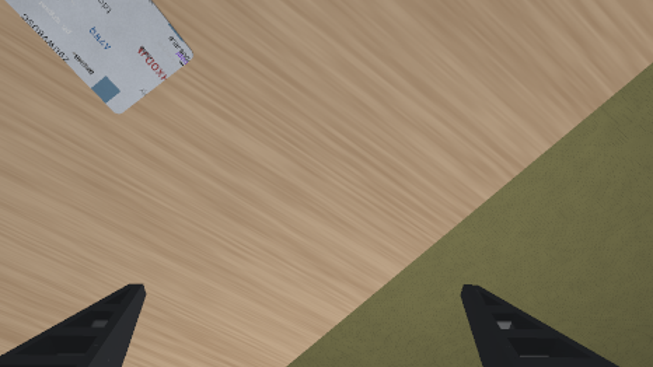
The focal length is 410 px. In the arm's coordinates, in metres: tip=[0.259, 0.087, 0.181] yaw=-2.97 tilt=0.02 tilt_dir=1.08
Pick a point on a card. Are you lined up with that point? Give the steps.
Card: pixel (83, 7)
Going straight down, the gripper lands at: (307, 129)
Gap right in the image ≈ -0.099 m
Gap up in the image ≈ 0.059 m
Image right, in the arm's axes = (cos(yaw), sin(yaw)) = (cos(-2.97), sin(-2.97)) = (-0.985, -0.171)
Image up, in the arm's axes = (-sin(yaw), cos(yaw)) = (0.171, -0.985)
Move = gap right · image right + gap up · image up = -0.099 · (-0.985, -0.171) + 0.059 · (0.171, -0.985) = (0.108, -0.041) m
New position = tip + move = (0.259, 0.087) + (0.108, -0.041) = (0.367, 0.046) m
Distance to move = √(0.108² + (-0.041)²) = 0.116 m
Lined up (within 0.02 m)? 0.116 ≥ 0.02, so no
